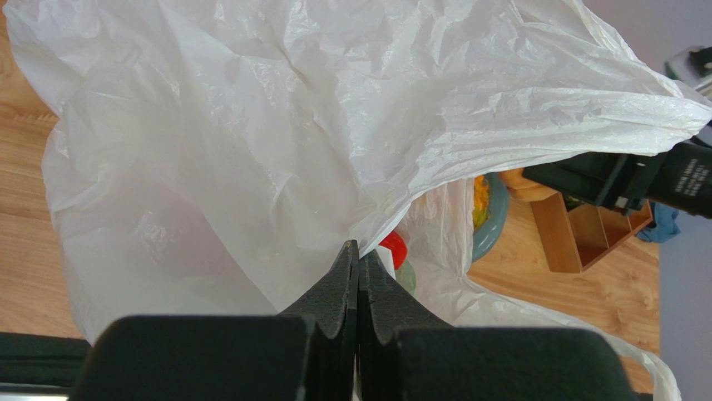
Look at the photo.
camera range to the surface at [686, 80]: 0.311 m.
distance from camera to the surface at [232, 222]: 0.196 m.
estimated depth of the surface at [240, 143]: 0.193 m.
